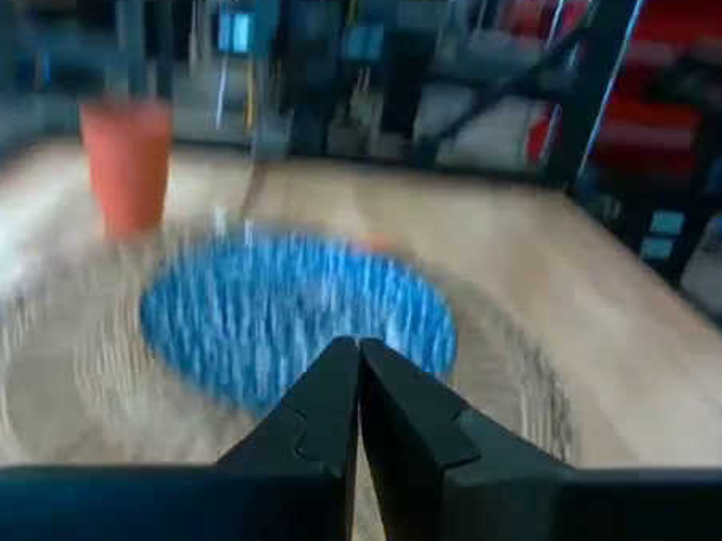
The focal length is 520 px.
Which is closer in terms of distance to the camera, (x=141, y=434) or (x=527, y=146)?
(x=141, y=434)

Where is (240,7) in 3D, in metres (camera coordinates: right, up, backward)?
(-0.130, 0.283, -0.541)

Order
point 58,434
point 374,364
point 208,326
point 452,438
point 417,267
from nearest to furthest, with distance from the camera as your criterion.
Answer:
point 452,438
point 374,364
point 58,434
point 208,326
point 417,267

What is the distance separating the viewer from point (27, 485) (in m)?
0.03

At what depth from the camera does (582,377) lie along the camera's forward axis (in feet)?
1.21

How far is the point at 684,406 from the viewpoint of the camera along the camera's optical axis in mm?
360

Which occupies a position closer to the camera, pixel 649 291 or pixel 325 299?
pixel 325 299

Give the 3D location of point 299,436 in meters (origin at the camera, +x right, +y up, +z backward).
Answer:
(-0.008, -0.021, -0.064)

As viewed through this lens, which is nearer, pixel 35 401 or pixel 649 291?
pixel 35 401

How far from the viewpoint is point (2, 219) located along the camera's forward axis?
0.41m

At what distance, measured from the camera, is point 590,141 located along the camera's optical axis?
29.06 inches

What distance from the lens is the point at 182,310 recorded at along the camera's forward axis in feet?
1.08

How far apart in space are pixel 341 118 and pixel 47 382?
542mm

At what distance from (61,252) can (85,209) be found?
0.08 metres

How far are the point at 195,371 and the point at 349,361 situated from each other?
22.3 cm

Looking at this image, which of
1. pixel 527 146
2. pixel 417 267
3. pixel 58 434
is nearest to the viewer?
pixel 58 434

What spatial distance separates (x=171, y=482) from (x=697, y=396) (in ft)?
1.38

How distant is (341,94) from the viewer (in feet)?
2.25

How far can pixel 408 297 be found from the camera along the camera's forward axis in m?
0.38

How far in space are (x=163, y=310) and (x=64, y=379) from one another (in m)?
0.08

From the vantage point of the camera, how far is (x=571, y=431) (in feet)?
1.03

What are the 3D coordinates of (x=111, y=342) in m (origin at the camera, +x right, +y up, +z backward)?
(-0.152, -0.044, -0.300)

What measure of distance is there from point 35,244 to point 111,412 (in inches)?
8.22
